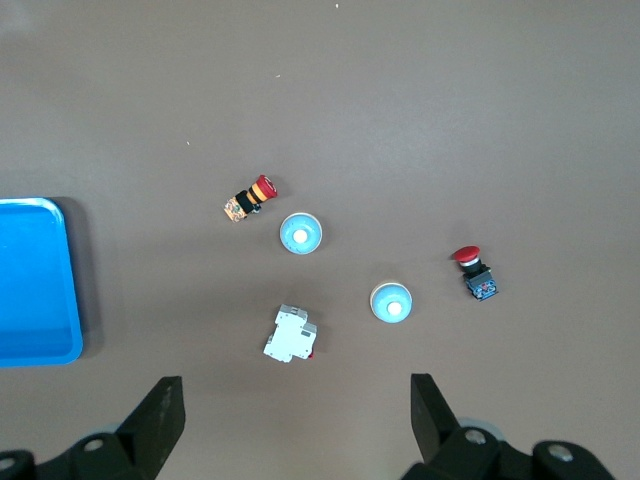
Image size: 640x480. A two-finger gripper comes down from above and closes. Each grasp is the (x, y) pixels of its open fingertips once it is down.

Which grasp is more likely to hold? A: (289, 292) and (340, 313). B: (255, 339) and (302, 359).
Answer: B

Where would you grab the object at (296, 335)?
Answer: [[265, 326], [320, 339]]

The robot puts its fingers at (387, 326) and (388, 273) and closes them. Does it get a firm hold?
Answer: Yes

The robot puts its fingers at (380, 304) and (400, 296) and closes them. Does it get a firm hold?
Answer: No

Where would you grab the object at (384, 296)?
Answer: [[366, 311], [413, 289]]

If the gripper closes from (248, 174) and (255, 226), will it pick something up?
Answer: Yes

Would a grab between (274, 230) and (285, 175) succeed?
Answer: No

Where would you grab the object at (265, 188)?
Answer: [[241, 184], [264, 215]]

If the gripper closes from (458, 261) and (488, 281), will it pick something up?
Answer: No

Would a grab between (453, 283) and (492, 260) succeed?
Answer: Yes

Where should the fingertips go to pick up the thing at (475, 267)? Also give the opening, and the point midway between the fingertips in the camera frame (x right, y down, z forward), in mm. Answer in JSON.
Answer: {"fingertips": [[455, 279], [491, 263]], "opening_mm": 59, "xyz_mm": [232, 46, 592]}

